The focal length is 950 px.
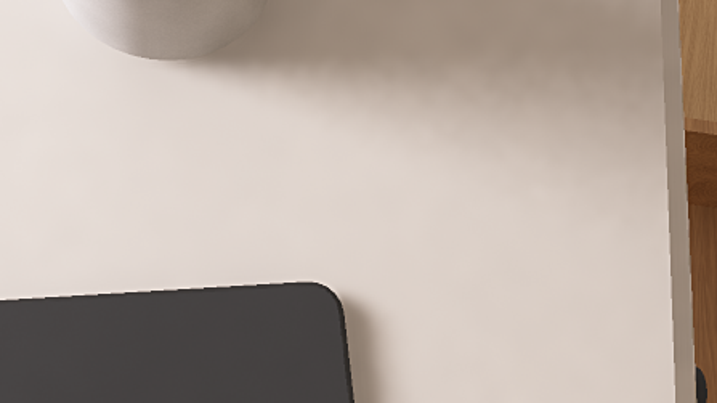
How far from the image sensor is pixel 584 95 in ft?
1.133

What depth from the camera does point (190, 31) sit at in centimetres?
30.9

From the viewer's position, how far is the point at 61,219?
0.972 feet

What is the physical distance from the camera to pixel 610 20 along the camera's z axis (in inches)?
14.15

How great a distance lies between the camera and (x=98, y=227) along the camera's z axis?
0.297 meters

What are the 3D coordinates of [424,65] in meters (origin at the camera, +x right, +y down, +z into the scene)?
(0.023, -0.048, 0.339)

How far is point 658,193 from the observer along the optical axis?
13.20 inches

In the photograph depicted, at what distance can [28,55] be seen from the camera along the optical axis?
31.5 cm

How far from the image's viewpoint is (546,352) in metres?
0.307

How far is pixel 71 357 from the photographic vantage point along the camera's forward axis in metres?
0.273
